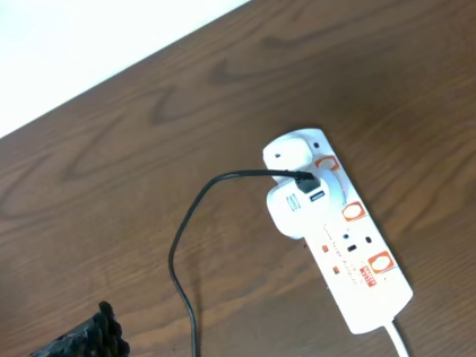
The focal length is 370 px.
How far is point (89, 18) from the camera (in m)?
0.406
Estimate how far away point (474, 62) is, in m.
0.387
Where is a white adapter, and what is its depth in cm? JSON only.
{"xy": [317, 209], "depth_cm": 32.1}
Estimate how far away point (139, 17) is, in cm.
43.0
